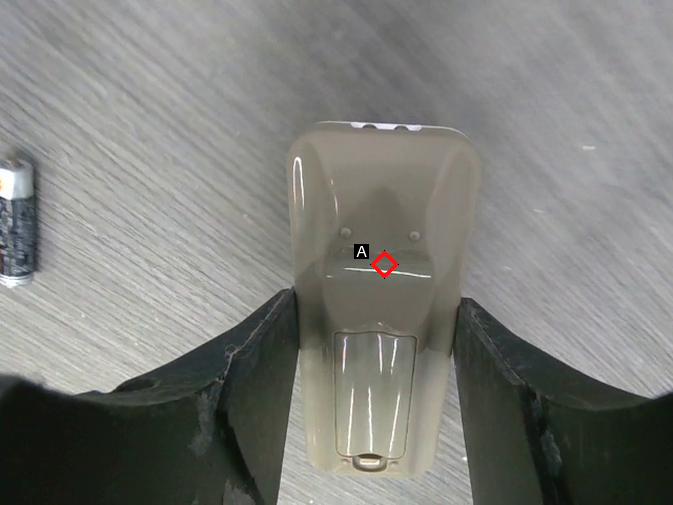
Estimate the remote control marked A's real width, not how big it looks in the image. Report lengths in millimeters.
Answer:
A gripper closing on the remote control marked A needs an opening of about 48 millimeters.
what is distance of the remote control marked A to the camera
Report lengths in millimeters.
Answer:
The distance between the lens and the remote control marked A is 125 millimeters.
